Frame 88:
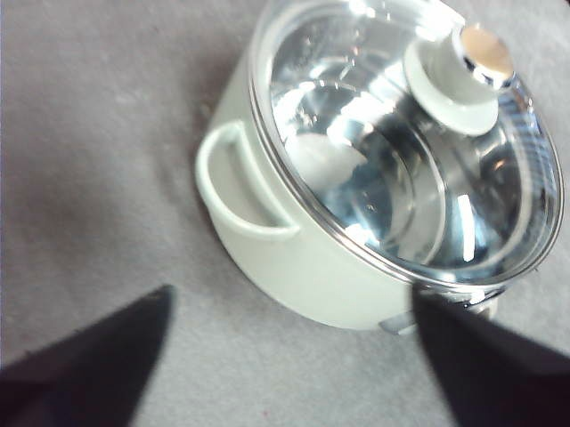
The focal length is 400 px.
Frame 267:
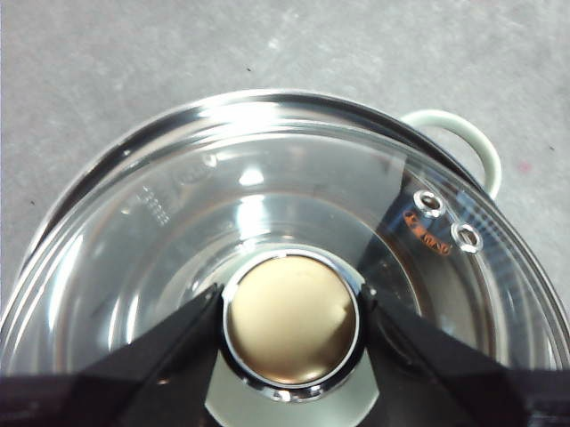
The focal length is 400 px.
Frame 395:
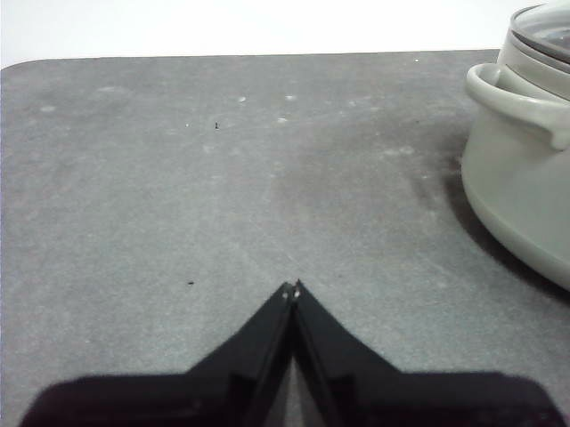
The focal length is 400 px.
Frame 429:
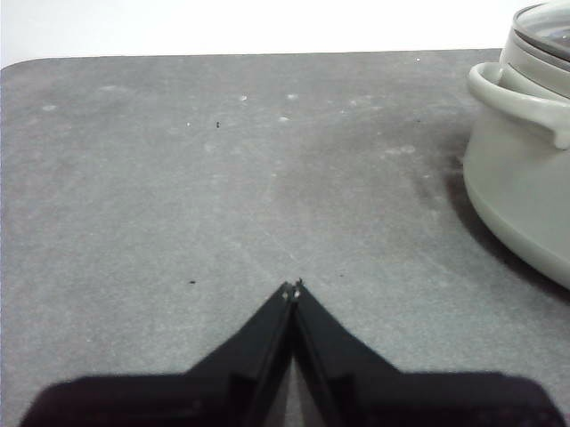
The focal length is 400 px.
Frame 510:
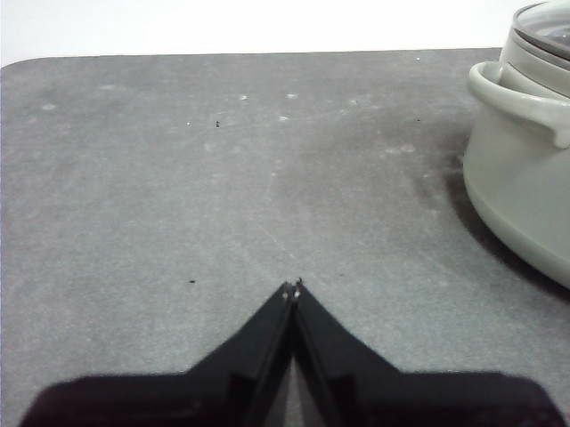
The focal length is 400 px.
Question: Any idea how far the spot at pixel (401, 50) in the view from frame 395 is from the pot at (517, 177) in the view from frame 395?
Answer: Around 52.6 cm.

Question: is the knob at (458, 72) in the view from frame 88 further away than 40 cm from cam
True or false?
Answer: False.

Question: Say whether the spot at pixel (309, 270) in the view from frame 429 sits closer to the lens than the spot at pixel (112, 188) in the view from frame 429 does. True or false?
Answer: True.

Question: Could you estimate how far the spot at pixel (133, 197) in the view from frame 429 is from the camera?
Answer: Around 34.3 cm.

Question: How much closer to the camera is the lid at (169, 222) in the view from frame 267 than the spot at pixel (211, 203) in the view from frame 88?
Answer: 3.0 cm.

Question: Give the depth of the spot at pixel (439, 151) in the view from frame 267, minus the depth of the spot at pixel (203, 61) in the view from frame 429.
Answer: -45.6 cm.

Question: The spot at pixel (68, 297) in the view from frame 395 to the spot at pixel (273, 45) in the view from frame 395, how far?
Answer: Around 54.9 cm.

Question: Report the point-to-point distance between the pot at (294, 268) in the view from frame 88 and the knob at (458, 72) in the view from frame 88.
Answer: Around 14.1 cm.

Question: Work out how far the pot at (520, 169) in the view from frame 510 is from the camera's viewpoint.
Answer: Around 24.6 cm.

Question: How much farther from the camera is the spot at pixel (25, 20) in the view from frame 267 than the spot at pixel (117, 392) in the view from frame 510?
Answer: 35.3 cm.

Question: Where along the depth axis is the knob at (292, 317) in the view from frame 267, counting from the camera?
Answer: Around 11.4 cm.

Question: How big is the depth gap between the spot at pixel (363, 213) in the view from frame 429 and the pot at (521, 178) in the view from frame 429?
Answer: Around 8.4 cm.

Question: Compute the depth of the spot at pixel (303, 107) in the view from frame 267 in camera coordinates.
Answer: Around 18.3 cm.

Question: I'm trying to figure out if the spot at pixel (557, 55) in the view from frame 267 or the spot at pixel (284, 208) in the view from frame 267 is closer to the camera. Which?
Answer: The spot at pixel (284, 208) in the view from frame 267.

